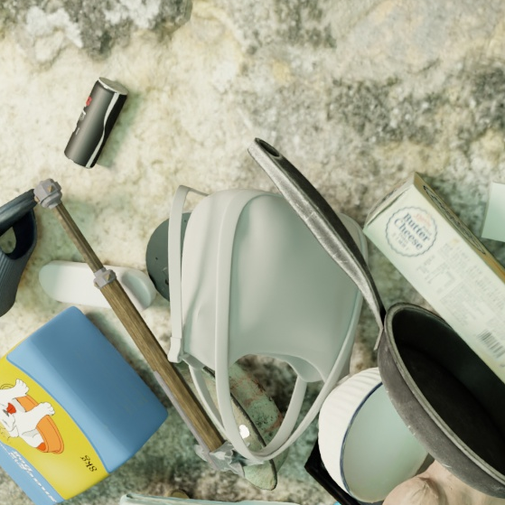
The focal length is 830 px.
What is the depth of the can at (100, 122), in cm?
77.5
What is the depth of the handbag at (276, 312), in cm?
70.3
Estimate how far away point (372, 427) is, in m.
0.686
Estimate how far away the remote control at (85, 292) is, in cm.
81.9
